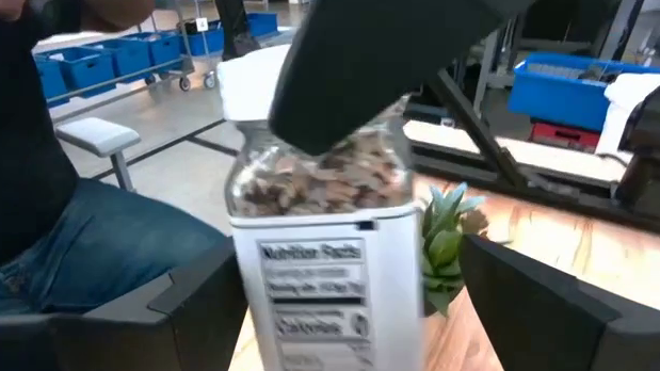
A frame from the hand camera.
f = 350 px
Prompt: What's the camera depth reading for the point at [337, 175]?
Response: 2.7 inches

Prompt: What is the distance between the shaker at [321, 249] and the point at [214, 225], measured point to point?
Response: 63.2 inches

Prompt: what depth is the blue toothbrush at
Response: not in frame

